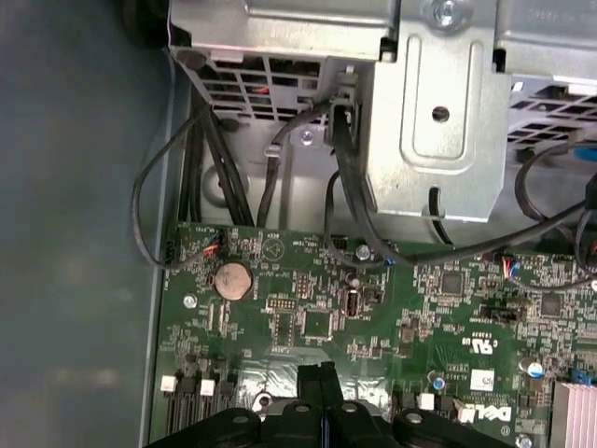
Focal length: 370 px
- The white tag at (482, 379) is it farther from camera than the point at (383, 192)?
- yes
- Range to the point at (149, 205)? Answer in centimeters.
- 18.6 centimeters
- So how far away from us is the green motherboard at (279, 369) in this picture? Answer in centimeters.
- 20.7 centimeters
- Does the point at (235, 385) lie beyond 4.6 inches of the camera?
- yes
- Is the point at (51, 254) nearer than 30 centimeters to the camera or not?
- yes
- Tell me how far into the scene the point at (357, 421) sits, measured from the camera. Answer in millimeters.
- 98 millimeters
